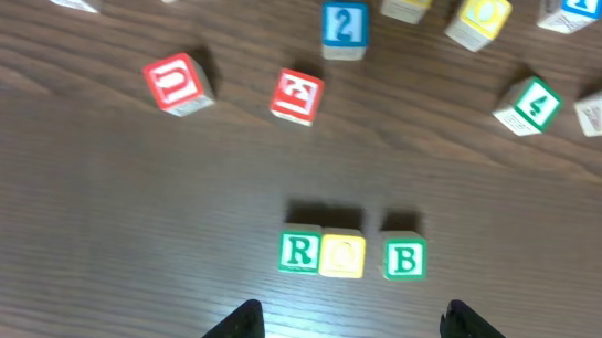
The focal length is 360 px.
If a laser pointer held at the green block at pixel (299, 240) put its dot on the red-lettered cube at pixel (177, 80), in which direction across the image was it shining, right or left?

Left

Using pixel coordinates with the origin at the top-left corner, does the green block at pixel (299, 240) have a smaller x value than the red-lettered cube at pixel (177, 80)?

No

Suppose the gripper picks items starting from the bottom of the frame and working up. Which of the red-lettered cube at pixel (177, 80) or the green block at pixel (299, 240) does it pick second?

The red-lettered cube

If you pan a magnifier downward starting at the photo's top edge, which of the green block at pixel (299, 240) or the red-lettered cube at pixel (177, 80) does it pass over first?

The red-lettered cube

